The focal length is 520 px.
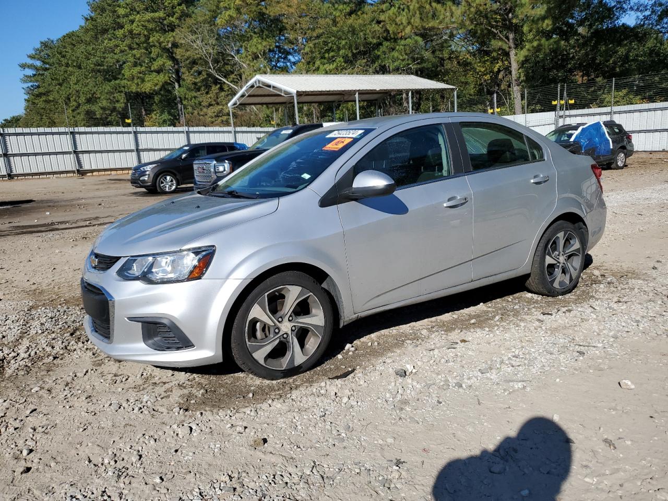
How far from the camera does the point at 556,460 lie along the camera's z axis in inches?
98.7

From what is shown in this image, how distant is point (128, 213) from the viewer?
1181 centimetres

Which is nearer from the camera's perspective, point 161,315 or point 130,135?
point 161,315

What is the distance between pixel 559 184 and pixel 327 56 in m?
38.0

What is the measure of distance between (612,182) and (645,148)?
1269 centimetres

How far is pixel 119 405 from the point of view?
3.24 meters

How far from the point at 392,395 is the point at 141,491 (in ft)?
4.88

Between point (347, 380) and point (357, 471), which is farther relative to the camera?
point (347, 380)

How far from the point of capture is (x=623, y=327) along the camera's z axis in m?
4.01

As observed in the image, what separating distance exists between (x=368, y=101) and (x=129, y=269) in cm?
3061

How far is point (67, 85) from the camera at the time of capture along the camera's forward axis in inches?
2291

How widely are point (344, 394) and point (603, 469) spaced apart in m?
1.44

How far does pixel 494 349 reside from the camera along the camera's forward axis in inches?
149

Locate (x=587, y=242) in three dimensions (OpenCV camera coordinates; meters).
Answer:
(2.37, -0.07, 4.89)

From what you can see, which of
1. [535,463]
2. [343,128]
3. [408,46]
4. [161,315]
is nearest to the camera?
[535,463]

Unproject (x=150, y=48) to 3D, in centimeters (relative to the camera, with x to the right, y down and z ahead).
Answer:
(-1704, -1878, 4853)

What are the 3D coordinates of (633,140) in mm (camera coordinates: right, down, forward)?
(13719, -5059, 23953)

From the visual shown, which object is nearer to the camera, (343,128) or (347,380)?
(347,380)

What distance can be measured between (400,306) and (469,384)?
0.81m

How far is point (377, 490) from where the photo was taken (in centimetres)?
236

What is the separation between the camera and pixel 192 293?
304 centimetres

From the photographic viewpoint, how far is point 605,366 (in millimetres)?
3400

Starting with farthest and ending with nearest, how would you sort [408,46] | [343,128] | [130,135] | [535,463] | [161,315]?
1. [408,46]
2. [130,135]
3. [343,128]
4. [161,315]
5. [535,463]
